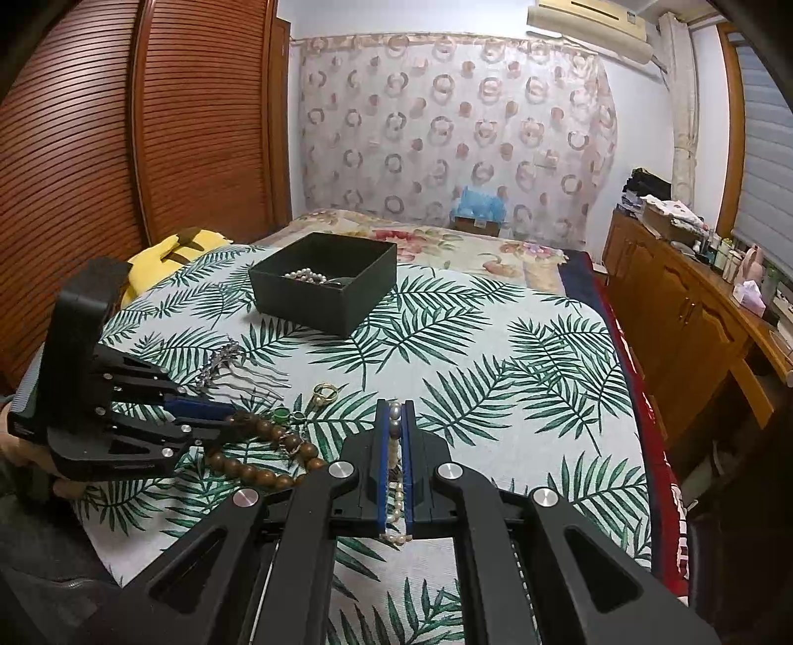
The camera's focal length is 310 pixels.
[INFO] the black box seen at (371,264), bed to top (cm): 5.5
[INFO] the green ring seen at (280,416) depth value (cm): 22.3
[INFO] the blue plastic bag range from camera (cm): 191.6
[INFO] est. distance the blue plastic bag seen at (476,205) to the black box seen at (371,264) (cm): 183.0
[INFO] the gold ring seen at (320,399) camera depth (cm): 23.7
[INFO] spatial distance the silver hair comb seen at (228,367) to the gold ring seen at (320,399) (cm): 10.7
